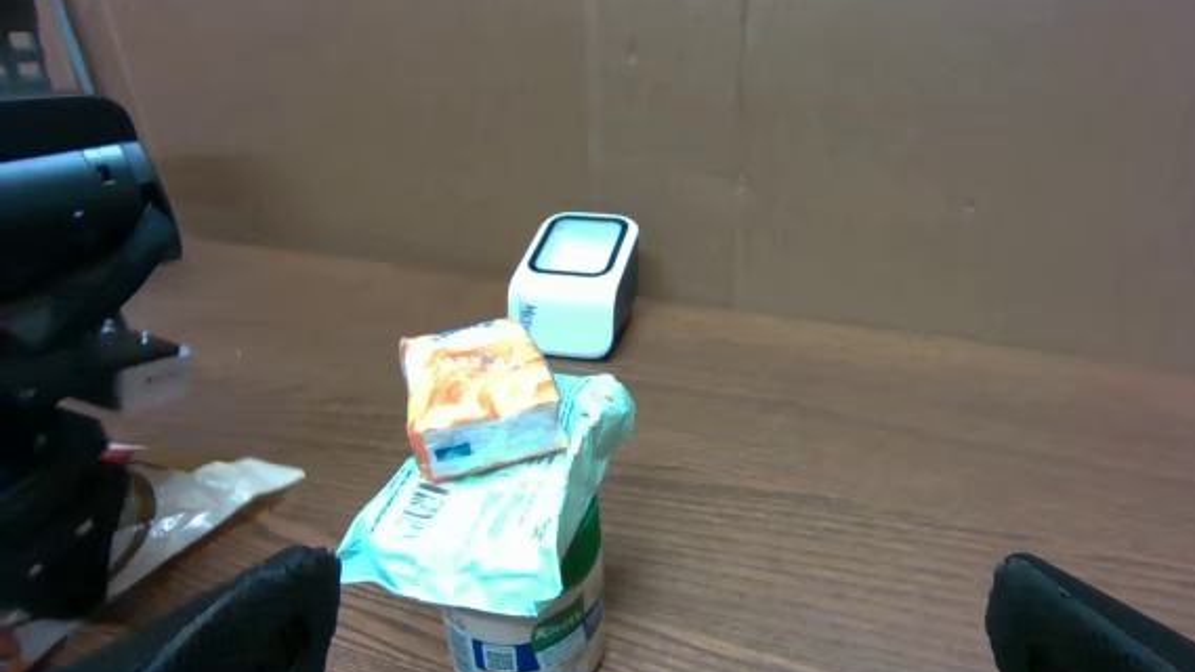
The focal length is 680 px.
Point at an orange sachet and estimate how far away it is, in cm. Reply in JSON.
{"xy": [479, 400], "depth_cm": 24.4}
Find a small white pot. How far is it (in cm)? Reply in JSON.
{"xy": [528, 633], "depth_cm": 25.1}
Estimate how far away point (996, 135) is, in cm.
52.4
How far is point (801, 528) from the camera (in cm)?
37.6
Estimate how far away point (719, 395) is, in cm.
50.8
